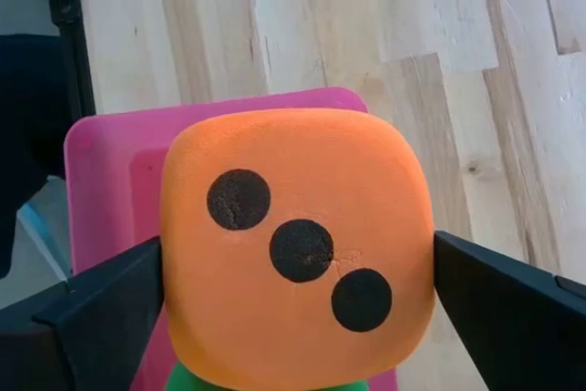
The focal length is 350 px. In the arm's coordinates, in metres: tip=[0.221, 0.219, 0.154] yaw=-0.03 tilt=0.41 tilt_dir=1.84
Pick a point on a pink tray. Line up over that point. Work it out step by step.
Pink tray: pixel (117, 142)
Spot straight below the gripper: (308, 252)
Gap right in the picture ≈ -0.130 m
Gap up in the picture ≈ 0.055 m
Picture right, in the arm's axes = (cos(yaw), sin(yaw)) = (cos(-0.03), sin(-0.03)) = (1.000, -0.030)
Picture up, in the arm's axes = (-sin(yaw), cos(yaw)) = (0.030, 1.000)
Move = gap right * picture right + gap up * picture up = -0.130 * (1.000, -0.030) + 0.055 * (0.030, 1.000) = (-0.128, 0.059) m
New position = tip + move = (0.221, 0.219) + (-0.128, 0.059) = (0.093, 0.278) m
Length of the move = sqrt((-0.128)^2 + 0.059^2) = 0.141 m
Lined up to begin with (within 0.02 m)? 0.141 >= 0.02, so no
